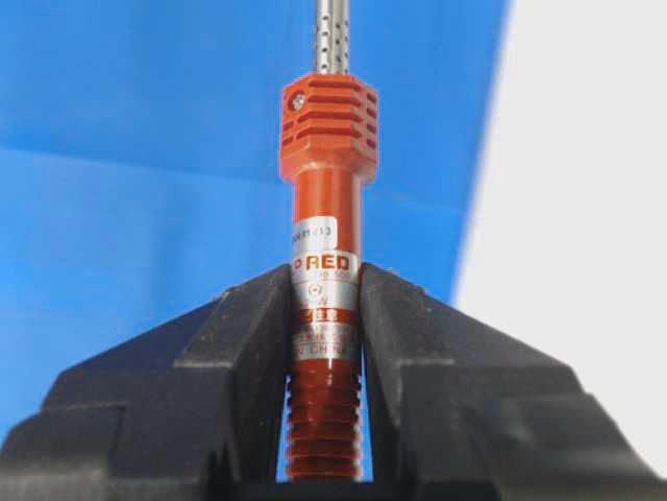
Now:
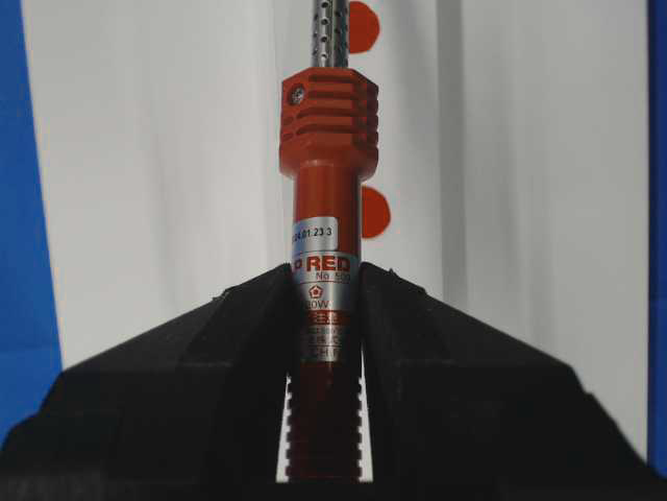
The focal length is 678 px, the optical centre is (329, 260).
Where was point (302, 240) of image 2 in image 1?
moved
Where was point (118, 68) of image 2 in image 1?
out of view
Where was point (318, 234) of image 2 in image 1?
moved
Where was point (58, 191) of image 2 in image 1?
[507, 57]
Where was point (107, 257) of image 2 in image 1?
[540, 131]
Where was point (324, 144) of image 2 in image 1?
moved
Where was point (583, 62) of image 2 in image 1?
out of view
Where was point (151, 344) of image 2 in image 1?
on the gripper
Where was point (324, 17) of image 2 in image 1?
moved
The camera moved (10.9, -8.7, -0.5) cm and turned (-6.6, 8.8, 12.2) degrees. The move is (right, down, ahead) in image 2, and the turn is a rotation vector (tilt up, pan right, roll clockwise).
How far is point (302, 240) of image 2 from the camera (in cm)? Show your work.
Match in image 1: it moved, so can't triangulate
Depth by eye ≈ 15.3 cm
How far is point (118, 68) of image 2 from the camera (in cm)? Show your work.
Match in image 1: out of view, so can't triangulate
Depth by eye ≈ 25.0 cm
